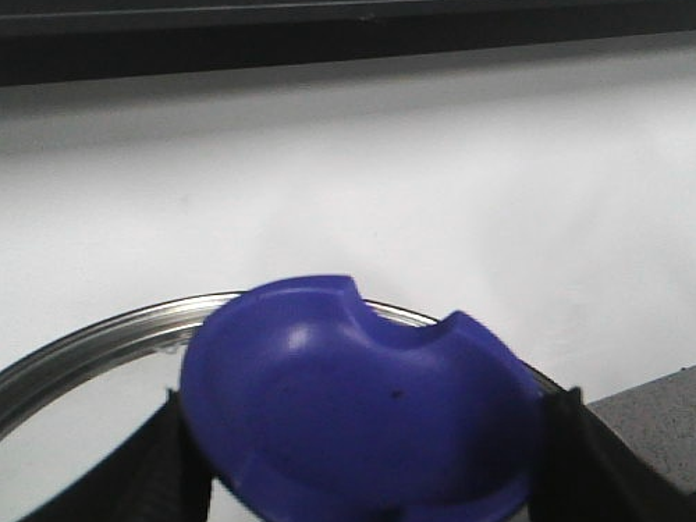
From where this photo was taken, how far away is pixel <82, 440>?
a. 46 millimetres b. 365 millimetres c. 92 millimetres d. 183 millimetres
b. 365 millimetres
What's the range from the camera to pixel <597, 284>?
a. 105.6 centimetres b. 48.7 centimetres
b. 48.7 centimetres
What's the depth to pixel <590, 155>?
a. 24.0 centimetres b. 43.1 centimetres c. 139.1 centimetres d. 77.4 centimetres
b. 43.1 centimetres
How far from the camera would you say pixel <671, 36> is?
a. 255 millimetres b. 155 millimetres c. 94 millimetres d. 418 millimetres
d. 418 millimetres
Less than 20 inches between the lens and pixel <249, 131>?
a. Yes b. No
a. Yes
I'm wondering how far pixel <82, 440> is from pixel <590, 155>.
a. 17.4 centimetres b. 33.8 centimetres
b. 33.8 centimetres
